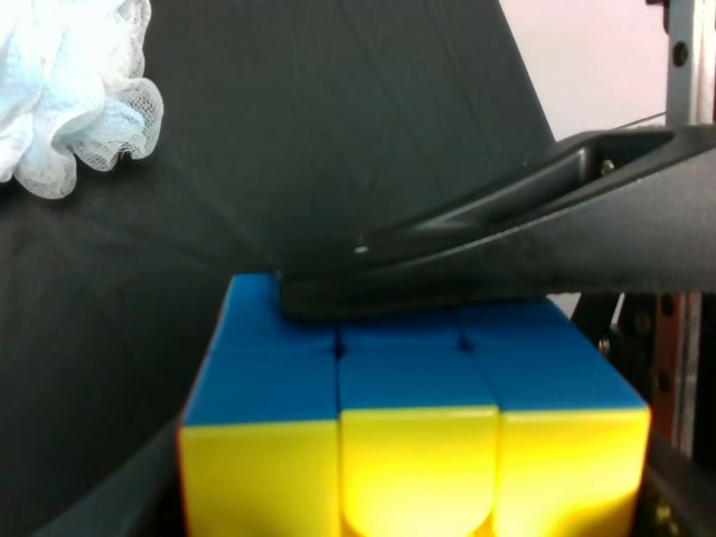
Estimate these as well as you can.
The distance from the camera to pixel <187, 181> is 37.7 centimeters.
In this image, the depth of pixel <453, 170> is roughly 57.5 centimeters.
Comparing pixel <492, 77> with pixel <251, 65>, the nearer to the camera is pixel <251, 65>.
